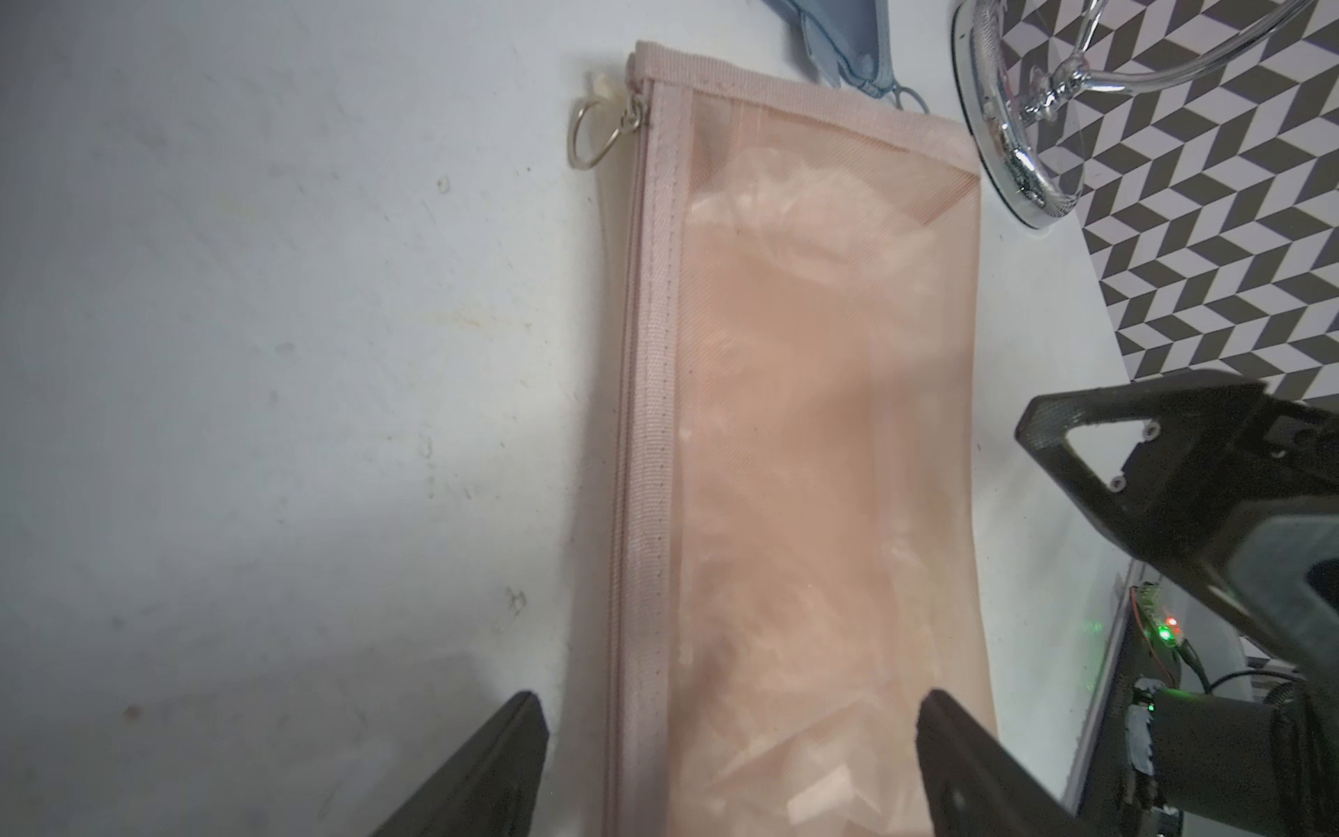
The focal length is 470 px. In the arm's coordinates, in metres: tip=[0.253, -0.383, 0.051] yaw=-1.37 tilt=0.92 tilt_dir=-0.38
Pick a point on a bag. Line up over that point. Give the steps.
Bag: pixel (736, 469)
Where the gripper would land: (651, 683)
Offset right in the picture ≈ 0.026 m
Offset up in the picture ≈ 0.049 m
Picture right, in the arm's axes = (cos(yaw), sin(yaw)) = (cos(-1.37), sin(-1.37)) = (0.199, -0.980)
Picture up, in the arm's axes = (-sin(yaw), cos(yaw)) = (0.980, 0.199)
Move = offset right * picture right + offset up * picture up = 0.026 * (0.199, -0.980) + 0.049 * (0.980, 0.199) = (0.053, -0.016) m
New position = tip + move = (0.253, -0.383) + (0.053, -0.016) = (0.306, -0.399) m
Distance to move = sqrt(0.053^2 + (-0.016)^2) = 0.055 m
Already lined up (within 0.02 m)? 0.055 >= 0.02, so no
